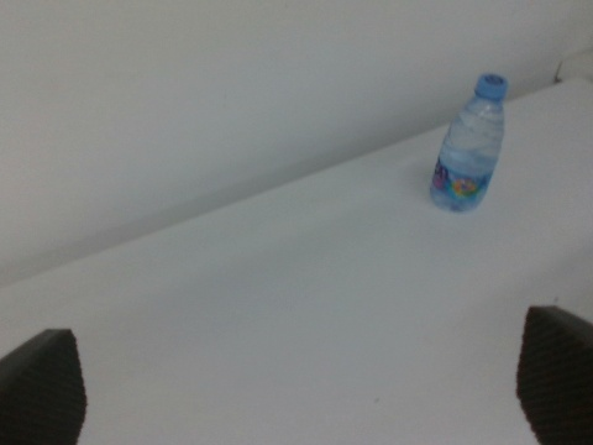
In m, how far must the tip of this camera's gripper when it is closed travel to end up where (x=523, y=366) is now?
0.05

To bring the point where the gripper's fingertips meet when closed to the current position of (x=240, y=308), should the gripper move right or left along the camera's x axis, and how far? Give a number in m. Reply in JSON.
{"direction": "left", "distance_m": 0.060}

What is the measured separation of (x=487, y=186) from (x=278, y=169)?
0.912 ft

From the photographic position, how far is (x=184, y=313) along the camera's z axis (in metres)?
0.58

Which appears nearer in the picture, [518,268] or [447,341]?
[447,341]

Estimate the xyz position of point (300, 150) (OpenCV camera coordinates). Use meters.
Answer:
(0.006, -0.102, 0.789)

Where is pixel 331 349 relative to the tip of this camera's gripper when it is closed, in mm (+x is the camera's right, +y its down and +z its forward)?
(34, 96, 432)

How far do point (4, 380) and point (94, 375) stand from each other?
0.47 metres

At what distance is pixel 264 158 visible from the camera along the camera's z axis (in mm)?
758

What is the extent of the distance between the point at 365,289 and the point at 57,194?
352 millimetres

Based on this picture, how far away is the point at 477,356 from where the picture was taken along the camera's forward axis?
549mm

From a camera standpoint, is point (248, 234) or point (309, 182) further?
point (309, 182)

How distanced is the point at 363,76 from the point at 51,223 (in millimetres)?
444

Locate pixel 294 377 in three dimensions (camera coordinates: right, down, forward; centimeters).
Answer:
(-0.2, 14.7, 52.8)

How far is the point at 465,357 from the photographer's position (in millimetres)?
547

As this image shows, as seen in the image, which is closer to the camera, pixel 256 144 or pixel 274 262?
pixel 274 262

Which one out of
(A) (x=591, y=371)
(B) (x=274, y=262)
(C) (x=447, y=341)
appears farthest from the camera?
(B) (x=274, y=262)

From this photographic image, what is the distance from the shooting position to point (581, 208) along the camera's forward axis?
70.7cm

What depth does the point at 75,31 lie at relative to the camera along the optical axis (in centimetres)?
51.2

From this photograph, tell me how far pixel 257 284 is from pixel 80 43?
0.30 metres

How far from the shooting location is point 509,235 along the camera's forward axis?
0.67 meters

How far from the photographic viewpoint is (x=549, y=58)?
1.01 m

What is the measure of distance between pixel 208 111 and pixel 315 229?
18.9cm

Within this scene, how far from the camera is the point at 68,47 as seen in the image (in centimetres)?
51.8

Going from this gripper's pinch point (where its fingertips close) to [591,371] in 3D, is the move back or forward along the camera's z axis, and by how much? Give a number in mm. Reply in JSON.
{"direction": "back", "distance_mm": 24}

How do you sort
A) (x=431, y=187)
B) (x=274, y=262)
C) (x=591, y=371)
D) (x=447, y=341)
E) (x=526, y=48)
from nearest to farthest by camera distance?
(x=591, y=371)
(x=447, y=341)
(x=274, y=262)
(x=431, y=187)
(x=526, y=48)

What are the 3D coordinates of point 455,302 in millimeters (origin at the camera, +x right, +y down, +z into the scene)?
(167, 84, 596)
